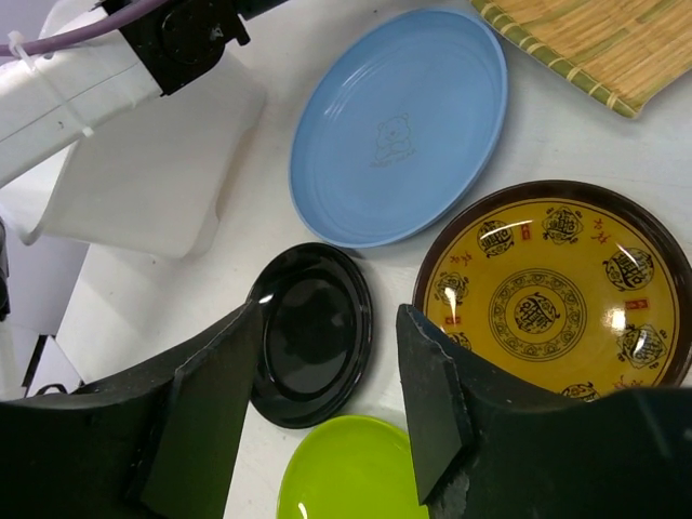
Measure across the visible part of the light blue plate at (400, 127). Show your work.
True span: about 19.5 cm
Edge pixels: (305, 223), (493, 34)
Span in pixels = sqrt((493 - 305)^2 + (223 - 34)^2) = 267 px
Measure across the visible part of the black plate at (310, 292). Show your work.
True span: about 14.4 cm
Edge pixels: (309, 243), (313, 425)
Span in pixels = sqrt((313 - 309)^2 + (425 - 243)^2) = 182 px
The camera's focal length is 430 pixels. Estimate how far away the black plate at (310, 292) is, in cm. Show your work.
Distance = focal length * true span / span in pixels = 430 * 14.4 / 182 = 34.0 cm
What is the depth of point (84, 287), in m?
0.703
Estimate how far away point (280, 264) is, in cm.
37.6
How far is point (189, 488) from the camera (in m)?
0.085
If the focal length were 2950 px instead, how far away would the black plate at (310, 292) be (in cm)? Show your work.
Distance = focal length * true span / span in pixels = 2950 * 14.4 / 182 = 233.4 cm
